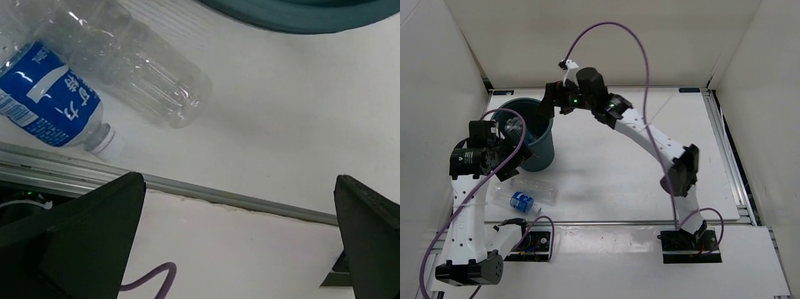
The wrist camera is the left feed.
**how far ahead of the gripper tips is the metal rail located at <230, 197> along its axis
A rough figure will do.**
16 centimeters more.

